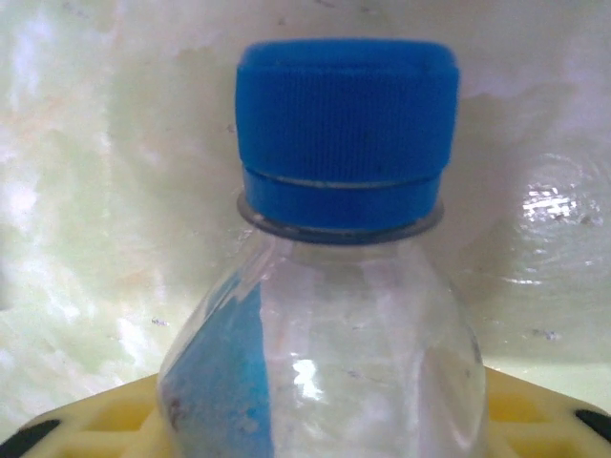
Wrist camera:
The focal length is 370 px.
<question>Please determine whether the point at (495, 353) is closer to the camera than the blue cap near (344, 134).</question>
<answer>Nope.</answer>
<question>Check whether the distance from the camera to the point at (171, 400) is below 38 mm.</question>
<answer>Nope.</answer>
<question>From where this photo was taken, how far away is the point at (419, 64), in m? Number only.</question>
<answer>0.068</answer>
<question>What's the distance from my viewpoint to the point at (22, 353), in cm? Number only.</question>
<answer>15.5</answer>
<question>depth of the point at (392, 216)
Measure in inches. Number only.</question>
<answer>3.1</answer>
